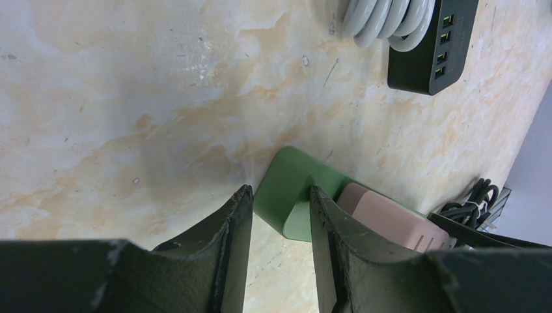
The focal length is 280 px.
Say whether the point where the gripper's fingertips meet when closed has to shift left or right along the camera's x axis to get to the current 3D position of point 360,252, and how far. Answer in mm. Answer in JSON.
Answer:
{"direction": "right", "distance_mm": 19}

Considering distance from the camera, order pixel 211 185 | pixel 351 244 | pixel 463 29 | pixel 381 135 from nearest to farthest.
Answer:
pixel 351 244, pixel 211 185, pixel 463 29, pixel 381 135

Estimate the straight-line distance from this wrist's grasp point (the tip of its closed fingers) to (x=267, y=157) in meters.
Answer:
0.02

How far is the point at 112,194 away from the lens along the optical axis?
0.377ft

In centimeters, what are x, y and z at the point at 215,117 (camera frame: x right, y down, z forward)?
(-3.0, -1.8, 13.1)

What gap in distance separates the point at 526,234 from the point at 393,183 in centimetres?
64.0

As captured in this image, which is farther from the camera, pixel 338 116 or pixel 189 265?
pixel 338 116

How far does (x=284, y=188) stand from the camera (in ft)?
0.49

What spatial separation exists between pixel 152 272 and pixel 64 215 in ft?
0.31

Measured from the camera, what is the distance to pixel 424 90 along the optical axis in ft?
0.61

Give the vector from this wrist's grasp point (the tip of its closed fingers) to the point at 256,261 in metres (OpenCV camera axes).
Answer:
(-0.016, 0.051, 0.039)

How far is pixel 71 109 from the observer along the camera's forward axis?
0.10m

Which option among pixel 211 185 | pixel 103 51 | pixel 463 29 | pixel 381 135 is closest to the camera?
pixel 103 51

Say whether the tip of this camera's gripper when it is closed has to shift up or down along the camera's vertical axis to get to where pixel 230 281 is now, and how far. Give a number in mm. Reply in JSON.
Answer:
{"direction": "down", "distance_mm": 17}

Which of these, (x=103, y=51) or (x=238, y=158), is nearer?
(x=103, y=51)

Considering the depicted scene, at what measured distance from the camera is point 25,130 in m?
0.09

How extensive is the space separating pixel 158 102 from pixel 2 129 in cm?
4.8

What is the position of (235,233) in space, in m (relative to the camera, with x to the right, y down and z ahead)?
(-0.014, 0.024, 0.089)

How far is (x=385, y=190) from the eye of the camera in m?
0.27

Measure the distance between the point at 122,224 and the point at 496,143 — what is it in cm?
53.1

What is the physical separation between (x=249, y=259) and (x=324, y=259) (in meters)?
0.10

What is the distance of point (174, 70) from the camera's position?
0.368 feet

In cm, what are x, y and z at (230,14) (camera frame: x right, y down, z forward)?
(-2.1, -6.0, 11.8)

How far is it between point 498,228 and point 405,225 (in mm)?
773

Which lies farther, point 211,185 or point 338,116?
point 338,116

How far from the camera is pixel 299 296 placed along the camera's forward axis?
0.24m

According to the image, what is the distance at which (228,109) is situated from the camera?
5.26 inches
